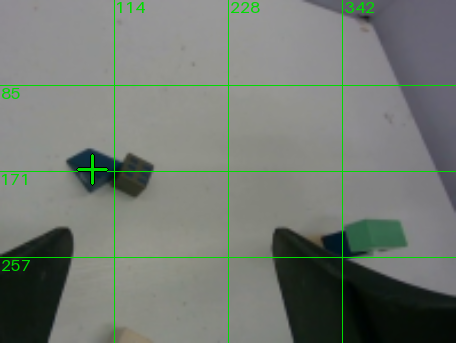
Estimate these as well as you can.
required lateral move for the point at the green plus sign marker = Left
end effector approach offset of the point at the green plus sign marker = 143 millimetres
